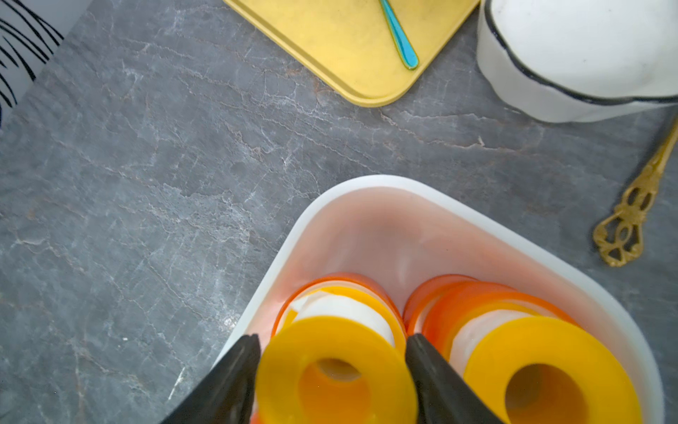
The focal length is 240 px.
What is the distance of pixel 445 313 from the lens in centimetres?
11.9

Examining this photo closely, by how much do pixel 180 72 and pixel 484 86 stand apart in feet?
0.883

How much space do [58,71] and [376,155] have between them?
35.4 cm

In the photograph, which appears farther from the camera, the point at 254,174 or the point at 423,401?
the point at 254,174

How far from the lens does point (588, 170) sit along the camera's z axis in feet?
0.527

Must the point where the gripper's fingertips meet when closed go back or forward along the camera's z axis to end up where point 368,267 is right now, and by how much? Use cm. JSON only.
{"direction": "forward", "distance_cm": 7.7}

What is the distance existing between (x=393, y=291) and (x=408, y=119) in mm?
122

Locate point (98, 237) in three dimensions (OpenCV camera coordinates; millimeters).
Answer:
(-216, 23, 220)

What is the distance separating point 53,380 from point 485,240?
35.3 centimetres

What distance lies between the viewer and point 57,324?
0.214 metres

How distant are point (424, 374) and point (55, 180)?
35.5 cm

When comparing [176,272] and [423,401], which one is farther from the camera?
[176,272]

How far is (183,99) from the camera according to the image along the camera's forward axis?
0.224 meters

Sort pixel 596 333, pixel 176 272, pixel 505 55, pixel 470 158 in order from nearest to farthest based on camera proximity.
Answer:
pixel 596 333 < pixel 505 55 < pixel 470 158 < pixel 176 272

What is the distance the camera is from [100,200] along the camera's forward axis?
0.737 ft

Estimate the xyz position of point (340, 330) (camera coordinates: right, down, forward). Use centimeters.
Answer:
(0.3, 4.2, 9.0)

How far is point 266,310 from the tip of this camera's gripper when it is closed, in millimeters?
45

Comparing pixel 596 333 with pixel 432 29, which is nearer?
pixel 596 333

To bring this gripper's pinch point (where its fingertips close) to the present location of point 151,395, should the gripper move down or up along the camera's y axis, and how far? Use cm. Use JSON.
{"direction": "down", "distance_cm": 8.8}

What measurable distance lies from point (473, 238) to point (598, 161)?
126 mm

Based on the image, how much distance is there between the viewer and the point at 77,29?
0.856ft

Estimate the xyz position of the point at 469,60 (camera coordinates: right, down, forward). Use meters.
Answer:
(0.107, -0.108, 0.183)

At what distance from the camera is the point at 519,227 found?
0.534 ft

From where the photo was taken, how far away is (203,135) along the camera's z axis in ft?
0.707

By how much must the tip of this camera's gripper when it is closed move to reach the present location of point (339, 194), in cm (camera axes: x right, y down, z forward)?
(0.3, -5.9, 2.5)

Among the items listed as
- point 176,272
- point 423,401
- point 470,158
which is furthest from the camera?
point 176,272

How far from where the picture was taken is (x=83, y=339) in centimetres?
20.8
